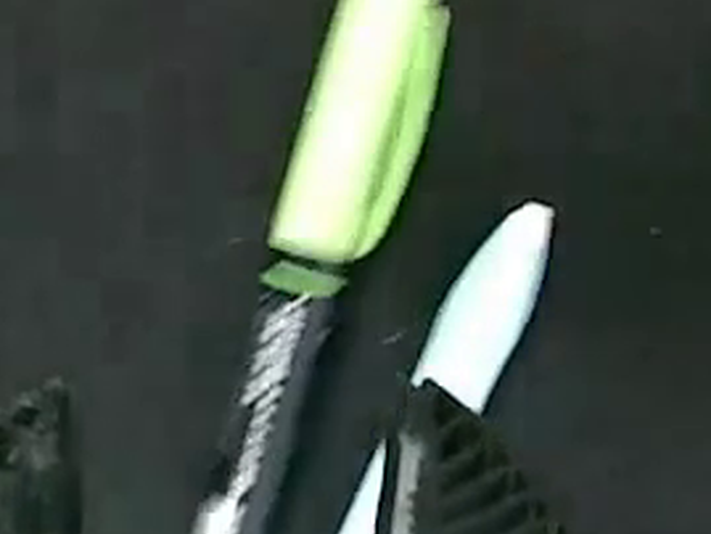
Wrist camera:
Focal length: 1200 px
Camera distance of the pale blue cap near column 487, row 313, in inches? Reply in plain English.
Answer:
Along the camera's viewing axis, the pale blue cap near column 487, row 313 is 7 in out.
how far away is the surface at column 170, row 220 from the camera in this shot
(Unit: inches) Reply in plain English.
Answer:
From the look of it, the surface at column 170, row 220 is 7 in from the camera.
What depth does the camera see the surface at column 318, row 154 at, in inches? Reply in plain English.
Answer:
In camera coordinates, the surface at column 318, row 154 has a depth of 7 in.
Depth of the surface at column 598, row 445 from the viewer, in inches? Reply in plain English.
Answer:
The distance between the lens and the surface at column 598, row 445 is 8 in.
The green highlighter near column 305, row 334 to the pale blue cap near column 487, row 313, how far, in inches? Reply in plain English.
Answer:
Measured in 3D, the distance from the green highlighter near column 305, row 334 to the pale blue cap near column 487, row 313 is 1 in.
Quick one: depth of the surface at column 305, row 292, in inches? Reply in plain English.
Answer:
Looking through the camera, the surface at column 305, row 292 is about 7 in away.
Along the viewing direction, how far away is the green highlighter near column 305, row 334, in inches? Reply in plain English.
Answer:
Seen from the camera, the green highlighter near column 305, row 334 lies at a depth of 7 in.
